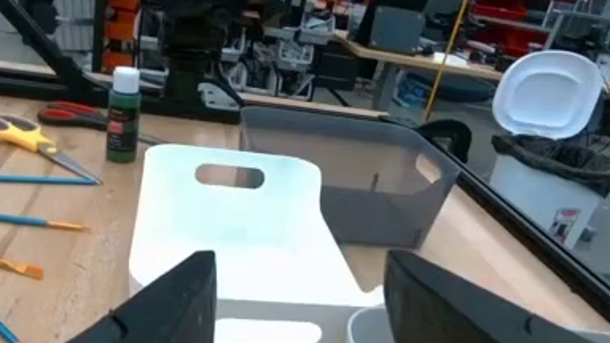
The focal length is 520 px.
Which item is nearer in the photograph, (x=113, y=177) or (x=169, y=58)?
(x=113, y=177)

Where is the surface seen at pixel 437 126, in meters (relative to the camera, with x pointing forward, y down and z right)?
(0.818, -0.068, 0.200)

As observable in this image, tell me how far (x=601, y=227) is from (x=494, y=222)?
2.861 meters

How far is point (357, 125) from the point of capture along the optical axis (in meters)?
0.577

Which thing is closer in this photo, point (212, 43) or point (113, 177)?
point (113, 177)

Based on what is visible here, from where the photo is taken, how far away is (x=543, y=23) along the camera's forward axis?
3916 mm

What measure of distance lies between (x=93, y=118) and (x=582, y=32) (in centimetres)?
358.3

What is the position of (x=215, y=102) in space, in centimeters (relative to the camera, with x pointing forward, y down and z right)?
(73.2, -9.8, -13.0)

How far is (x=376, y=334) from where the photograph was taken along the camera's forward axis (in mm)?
260

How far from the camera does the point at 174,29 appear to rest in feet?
2.180

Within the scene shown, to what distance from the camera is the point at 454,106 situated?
3.445 metres

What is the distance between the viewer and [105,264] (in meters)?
0.373

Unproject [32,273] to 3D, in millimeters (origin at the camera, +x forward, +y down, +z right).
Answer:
(342, 72, -192)

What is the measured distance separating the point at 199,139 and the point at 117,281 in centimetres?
32.1

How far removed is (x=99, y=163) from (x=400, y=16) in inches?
80.95

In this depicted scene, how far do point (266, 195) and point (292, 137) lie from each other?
14.3 centimetres

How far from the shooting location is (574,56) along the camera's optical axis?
7.266 ft

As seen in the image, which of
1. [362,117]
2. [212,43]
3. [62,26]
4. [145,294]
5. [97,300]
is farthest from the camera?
[62,26]

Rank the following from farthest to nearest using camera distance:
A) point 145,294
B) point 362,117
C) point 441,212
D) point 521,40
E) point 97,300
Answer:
point 521,40, point 362,117, point 441,212, point 97,300, point 145,294

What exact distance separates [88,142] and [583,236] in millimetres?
2887

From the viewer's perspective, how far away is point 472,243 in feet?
1.815

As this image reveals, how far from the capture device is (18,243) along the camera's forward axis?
1.219 feet

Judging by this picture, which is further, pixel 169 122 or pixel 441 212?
pixel 169 122
